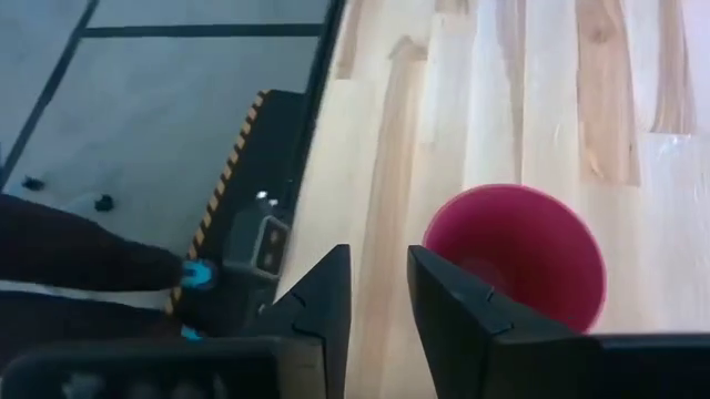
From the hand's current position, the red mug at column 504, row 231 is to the right.
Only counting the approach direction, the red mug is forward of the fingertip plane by 8.9 cm.
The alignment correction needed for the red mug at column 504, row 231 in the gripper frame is 7.5 cm right and 3.3 cm down.
